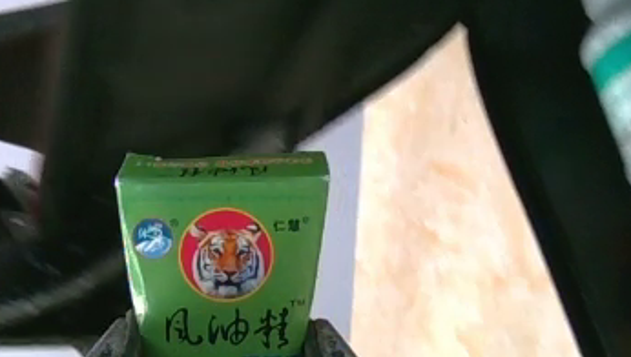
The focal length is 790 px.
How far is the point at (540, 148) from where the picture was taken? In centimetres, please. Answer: Maybe 34.0cm.
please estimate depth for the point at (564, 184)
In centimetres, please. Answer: About 33.2cm.
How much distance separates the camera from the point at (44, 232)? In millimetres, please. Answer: Roughly 197mm.
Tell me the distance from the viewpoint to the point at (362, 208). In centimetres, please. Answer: That's 71.1cm.
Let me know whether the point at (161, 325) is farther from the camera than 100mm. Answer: Yep.
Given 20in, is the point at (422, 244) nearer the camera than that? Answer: Nope.
